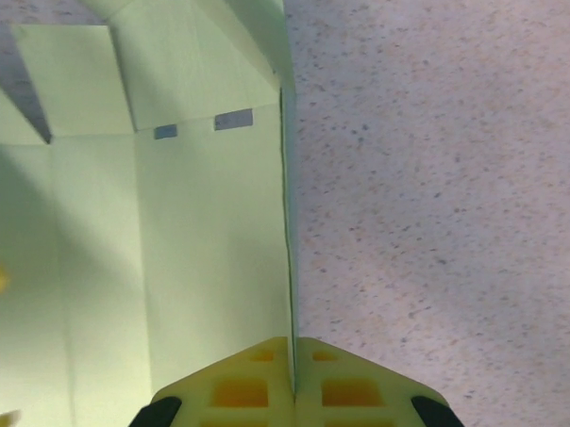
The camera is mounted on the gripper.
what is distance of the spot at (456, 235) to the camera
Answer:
It's roughly 26 cm from the lens.
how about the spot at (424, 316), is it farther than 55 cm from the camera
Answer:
No.
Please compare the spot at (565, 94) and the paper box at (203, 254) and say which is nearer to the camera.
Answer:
The paper box at (203, 254) sits closer.
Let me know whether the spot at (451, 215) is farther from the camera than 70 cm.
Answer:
No.
